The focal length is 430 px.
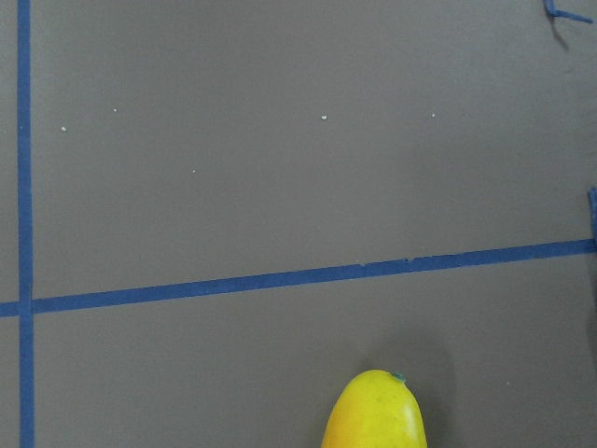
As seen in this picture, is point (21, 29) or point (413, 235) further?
point (21, 29)

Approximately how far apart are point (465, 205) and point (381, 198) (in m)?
0.06

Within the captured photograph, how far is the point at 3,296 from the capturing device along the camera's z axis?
0.998ft

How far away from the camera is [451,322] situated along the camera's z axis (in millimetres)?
296

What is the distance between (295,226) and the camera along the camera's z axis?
30.7 centimetres

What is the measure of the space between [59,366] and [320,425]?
0.18 metres

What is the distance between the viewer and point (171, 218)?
30.9 cm

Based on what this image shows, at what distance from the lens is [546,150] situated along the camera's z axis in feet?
1.02

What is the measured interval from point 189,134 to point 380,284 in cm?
17.4

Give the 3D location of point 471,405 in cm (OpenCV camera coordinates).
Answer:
(11.5, 12.0, 28.8)

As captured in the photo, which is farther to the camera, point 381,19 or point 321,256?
point 381,19

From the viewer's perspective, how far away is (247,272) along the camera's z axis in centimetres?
30.3

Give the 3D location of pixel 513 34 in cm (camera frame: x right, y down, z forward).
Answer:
(16.2, -14.4, 32.5)

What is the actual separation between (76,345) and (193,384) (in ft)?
0.28

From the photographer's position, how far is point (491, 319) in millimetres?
296

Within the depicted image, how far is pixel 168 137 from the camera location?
1.039 feet

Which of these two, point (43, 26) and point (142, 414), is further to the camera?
point (43, 26)

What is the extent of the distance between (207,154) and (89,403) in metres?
0.19

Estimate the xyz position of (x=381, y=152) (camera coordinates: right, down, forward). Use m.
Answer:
(0.060, -0.053, 0.313)

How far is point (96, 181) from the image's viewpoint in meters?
0.31

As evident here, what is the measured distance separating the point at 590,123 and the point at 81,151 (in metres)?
0.37
